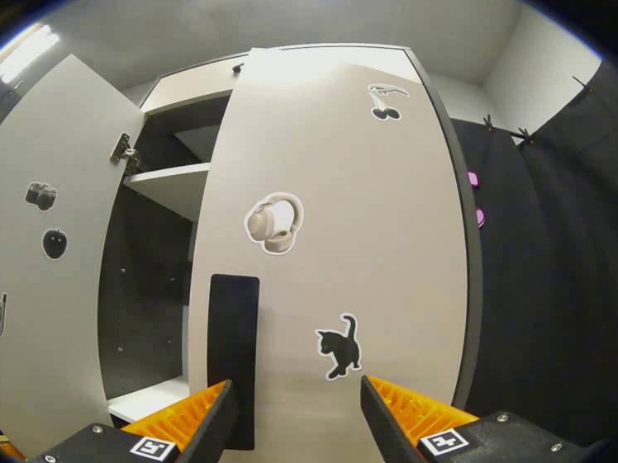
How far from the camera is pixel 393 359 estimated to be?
19.1 cm

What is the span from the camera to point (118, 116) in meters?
0.318

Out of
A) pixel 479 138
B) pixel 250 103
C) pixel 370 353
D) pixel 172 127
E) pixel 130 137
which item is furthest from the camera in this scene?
pixel 479 138

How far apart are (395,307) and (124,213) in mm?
443

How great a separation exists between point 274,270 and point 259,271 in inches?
0.49

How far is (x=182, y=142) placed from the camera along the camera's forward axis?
20.40 inches

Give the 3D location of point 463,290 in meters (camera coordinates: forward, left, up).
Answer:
(0.209, -0.146, -0.058)

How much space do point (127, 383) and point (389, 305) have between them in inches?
19.54

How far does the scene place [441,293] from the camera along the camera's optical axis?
209 millimetres

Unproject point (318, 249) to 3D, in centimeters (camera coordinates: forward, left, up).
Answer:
(21.9, -0.8, -1.7)

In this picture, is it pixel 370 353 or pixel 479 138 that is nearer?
pixel 370 353

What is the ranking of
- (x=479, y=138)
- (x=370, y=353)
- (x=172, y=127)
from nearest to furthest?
(x=370, y=353) → (x=172, y=127) → (x=479, y=138)

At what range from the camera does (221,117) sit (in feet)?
1.445

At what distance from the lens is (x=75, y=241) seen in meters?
0.261

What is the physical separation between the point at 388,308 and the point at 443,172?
169 mm

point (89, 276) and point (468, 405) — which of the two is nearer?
point (89, 276)

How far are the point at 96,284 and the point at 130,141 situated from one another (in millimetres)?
282

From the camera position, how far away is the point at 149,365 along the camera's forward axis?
0.410m

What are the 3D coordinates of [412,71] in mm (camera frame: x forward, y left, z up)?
(323, -168, 295)

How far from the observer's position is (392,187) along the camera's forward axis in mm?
241

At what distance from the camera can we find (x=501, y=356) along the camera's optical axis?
1.745 feet

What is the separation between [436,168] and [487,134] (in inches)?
35.51

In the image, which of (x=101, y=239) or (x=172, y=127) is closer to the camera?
(x=101, y=239)
